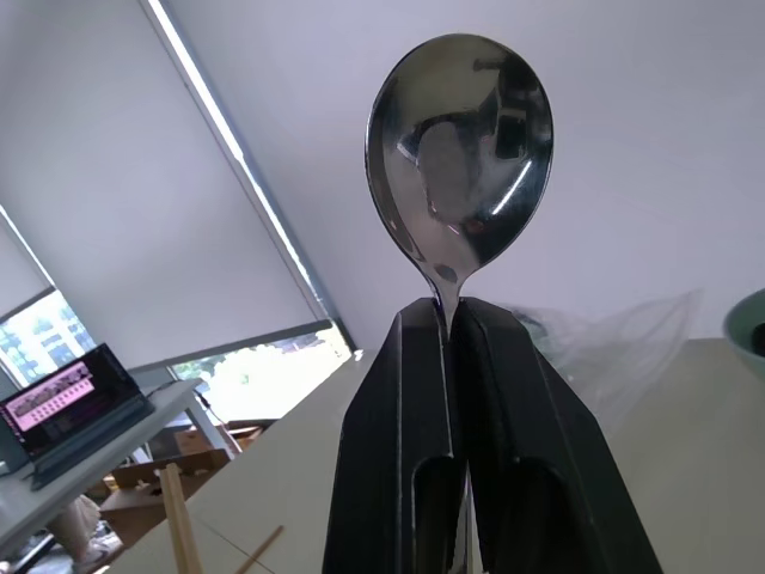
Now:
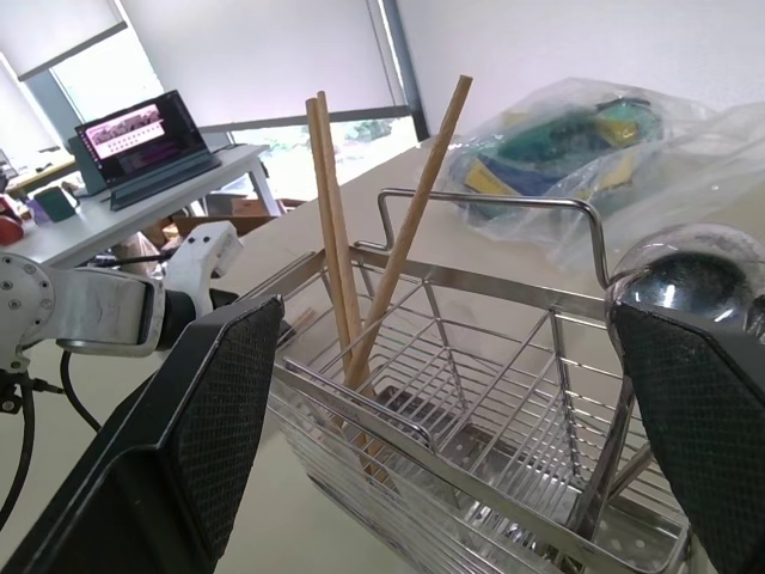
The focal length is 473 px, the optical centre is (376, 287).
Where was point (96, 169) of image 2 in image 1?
[17, 443]
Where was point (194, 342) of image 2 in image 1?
on the gripper
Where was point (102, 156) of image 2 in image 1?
[24, 428]
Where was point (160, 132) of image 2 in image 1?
[90, 388]
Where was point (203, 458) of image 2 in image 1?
on the gripper
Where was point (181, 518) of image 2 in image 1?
on the gripper
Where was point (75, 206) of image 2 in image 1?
out of view
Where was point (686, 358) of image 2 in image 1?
on the gripper
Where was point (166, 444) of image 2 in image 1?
on the gripper
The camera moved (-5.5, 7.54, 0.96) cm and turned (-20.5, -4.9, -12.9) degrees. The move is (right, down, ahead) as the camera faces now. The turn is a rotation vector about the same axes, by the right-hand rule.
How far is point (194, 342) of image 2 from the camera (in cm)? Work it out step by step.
Same point in image 1: it moves with the camera, so can't triangulate
Depth ≈ 7.3 cm
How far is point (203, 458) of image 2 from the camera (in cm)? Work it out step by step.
Same point in image 1: it moves with the camera, so can't triangulate
Depth ≈ 6.4 cm
